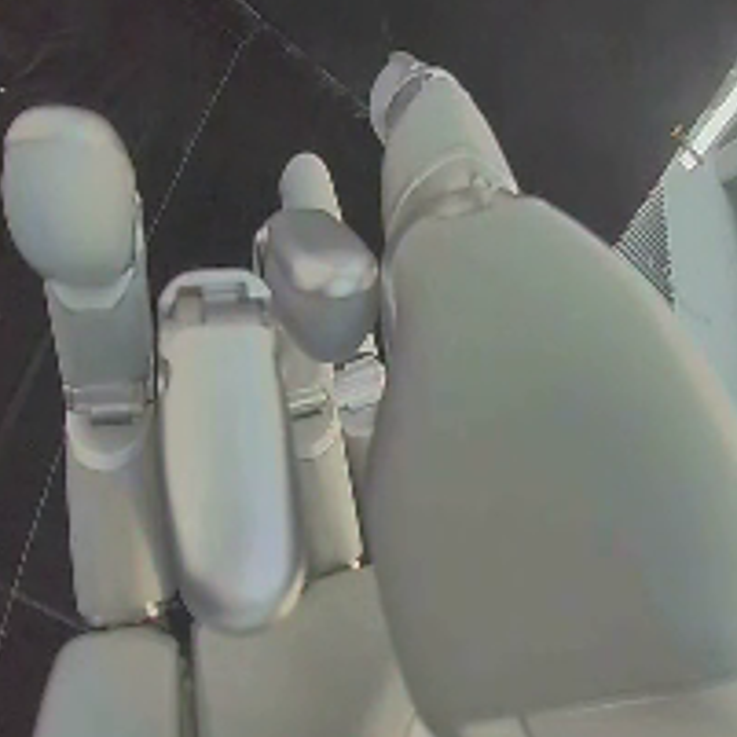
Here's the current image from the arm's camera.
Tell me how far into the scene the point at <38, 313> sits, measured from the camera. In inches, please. 24
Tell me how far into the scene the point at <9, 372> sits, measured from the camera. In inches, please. 23
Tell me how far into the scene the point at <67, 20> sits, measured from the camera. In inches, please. 25
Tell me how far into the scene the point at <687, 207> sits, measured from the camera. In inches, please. 86
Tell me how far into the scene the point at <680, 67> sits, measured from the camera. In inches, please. 34
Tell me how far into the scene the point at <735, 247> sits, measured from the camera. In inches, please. 101
